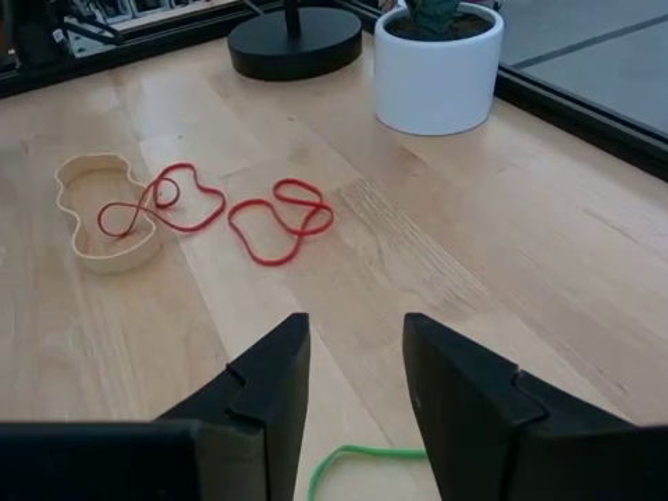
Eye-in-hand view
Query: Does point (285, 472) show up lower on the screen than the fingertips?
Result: yes
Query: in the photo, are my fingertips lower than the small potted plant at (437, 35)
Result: yes
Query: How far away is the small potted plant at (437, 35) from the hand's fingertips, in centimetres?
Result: 30.9
